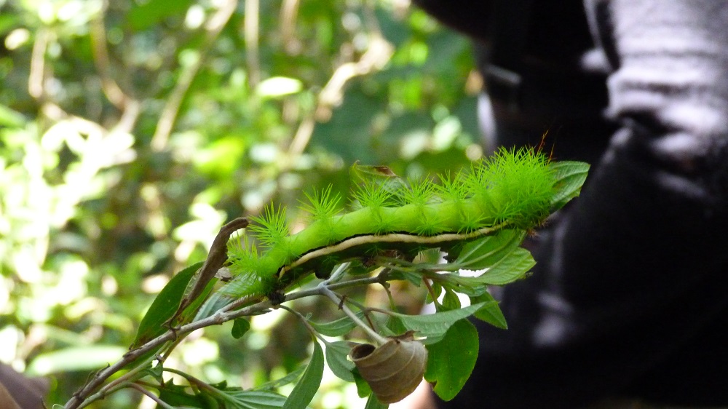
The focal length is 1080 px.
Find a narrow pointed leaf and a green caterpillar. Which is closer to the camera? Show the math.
Narrow pointed leaf: at (436, 321), depth ≈ 22.5 cm
Green caterpillar: at (402, 218), depth ≈ 25.8 cm
Comparison: 22.5 < 25.8
Answer: narrow pointed leaf
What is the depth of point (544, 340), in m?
0.404
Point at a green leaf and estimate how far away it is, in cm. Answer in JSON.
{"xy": [75, 359], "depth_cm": 46.8}
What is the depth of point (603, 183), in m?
0.381
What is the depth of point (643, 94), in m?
0.363
